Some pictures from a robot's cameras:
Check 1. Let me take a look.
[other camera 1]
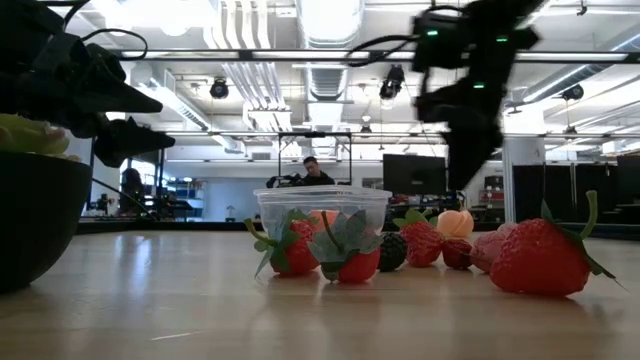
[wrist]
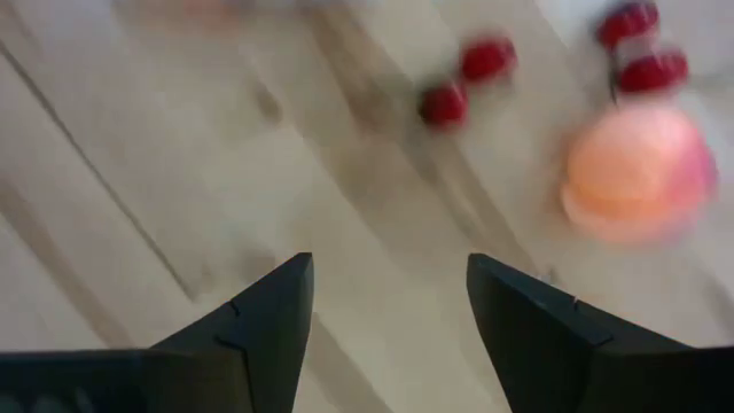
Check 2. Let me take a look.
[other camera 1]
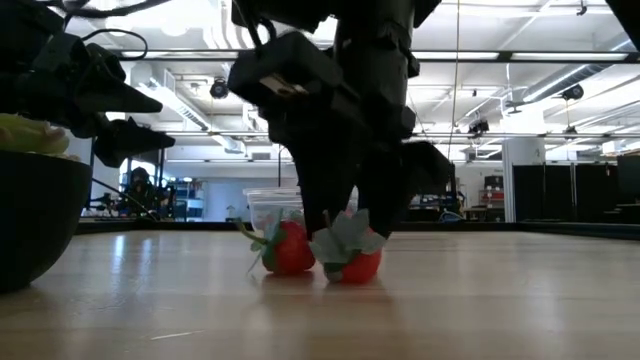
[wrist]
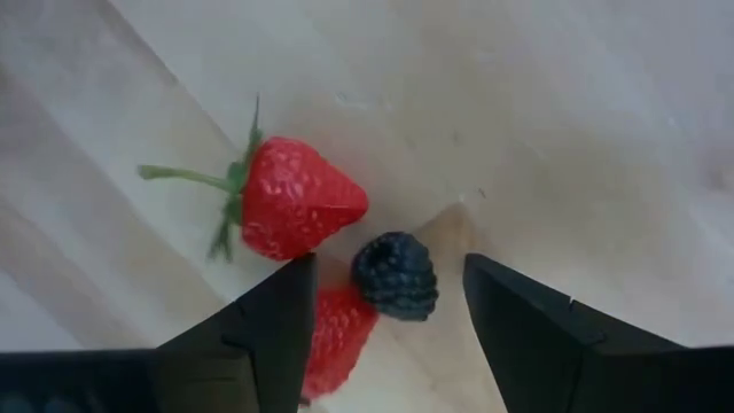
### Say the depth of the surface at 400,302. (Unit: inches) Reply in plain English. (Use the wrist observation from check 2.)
That's 4.2 inches.

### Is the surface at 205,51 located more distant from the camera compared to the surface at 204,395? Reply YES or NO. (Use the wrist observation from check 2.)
YES.

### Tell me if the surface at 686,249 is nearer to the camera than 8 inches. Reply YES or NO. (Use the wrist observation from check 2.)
YES.

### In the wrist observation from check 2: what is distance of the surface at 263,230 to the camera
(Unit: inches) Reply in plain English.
Approximately 3.9 inches.

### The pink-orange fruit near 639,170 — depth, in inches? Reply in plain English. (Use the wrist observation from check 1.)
Roughly 5.9 inches.

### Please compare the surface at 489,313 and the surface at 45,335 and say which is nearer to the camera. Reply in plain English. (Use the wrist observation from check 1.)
The surface at 489,313 is nearer.

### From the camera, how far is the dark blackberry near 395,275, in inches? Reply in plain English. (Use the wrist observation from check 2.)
I'd say 4.1 inches.

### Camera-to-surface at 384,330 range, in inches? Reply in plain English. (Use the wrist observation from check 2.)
5.0 inches or so.

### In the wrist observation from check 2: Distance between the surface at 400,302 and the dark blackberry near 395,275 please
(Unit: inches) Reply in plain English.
The distance is about 0.3 inches.

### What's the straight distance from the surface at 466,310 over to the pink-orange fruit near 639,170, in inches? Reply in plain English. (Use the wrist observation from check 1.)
Estimated: 3.8 inches.

